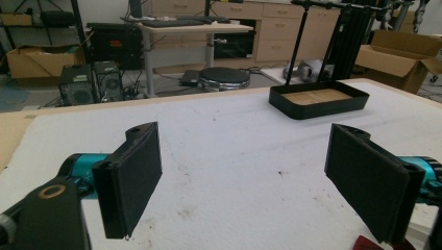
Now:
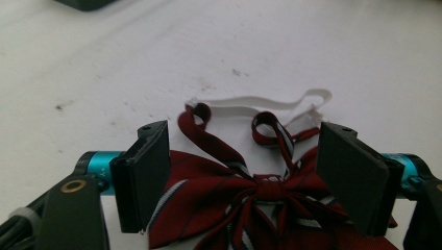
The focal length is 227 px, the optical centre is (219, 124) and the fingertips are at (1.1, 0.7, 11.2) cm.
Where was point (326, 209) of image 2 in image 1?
out of view
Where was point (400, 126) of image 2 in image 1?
out of view
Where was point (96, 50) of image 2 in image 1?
[301, 146]
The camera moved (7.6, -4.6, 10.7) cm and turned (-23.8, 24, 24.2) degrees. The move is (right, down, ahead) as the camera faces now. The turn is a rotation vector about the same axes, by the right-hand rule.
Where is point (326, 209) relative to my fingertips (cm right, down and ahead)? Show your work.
Match in image 1: out of view, so can't triangulate
Depth ≈ 10.2 cm
Right of the camera = (x − centre x) × depth / focal length = (326 − 219) × 10.2 / 227 = 4.8 cm
Down from the camera = (y − centre y) × depth / focal length = (209 − 124) × 10.2 / 227 = 3.8 cm
Offset = (right, down, depth) − fingertips = (4.8, 3.8, 10.2) − (1.1, 0.7, 11.2) = (3.7, 3.1, -1.0) cm
Is that point where the fingertips would close? no
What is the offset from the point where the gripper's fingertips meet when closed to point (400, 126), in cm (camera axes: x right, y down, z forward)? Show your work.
Match in image 1: out of view, so can't triangulate
Depth ≈ 16.7 cm
Right of the camera ≈ 13.5 cm
Down from the camera ≈ 0.2 cm
Offset = (right, down, depth) − fingertips = (13.5, 0.2, 16.7) − (1.1, 0.7, 11.2) = (12.4, -0.5, 5.5) cm
Is that point where the fingertips would close? no
